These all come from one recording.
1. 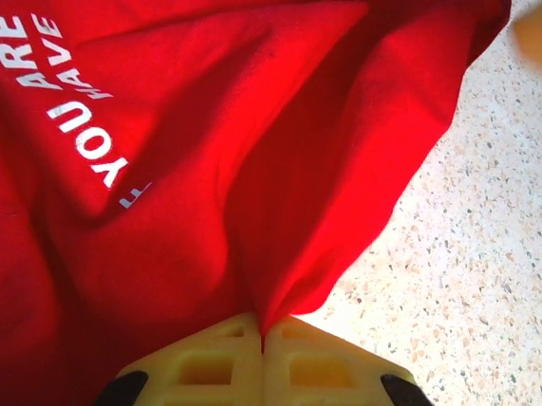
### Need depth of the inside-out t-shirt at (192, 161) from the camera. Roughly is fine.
About 10cm.

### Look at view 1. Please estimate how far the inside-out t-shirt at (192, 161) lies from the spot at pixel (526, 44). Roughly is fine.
About 11cm.

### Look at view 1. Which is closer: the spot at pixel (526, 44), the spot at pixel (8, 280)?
The spot at pixel (8, 280).

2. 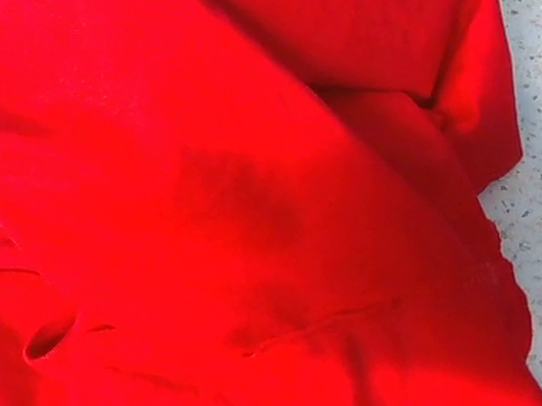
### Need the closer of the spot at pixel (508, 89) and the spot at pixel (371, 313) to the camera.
The spot at pixel (371, 313).

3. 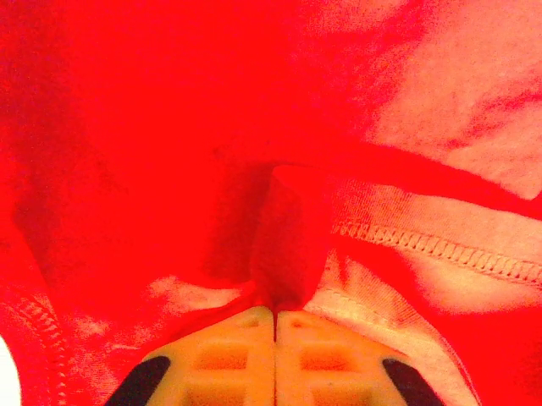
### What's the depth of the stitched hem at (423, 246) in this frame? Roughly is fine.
About 10cm.

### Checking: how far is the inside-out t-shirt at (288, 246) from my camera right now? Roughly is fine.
About 10cm.

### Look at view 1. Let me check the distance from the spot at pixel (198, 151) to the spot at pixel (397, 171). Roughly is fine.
About 6cm.

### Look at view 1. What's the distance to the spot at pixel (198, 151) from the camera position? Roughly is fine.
About 10cm.

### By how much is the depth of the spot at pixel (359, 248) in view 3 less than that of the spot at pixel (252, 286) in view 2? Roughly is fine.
8cm.

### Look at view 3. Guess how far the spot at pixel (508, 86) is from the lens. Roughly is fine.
About 10cm.

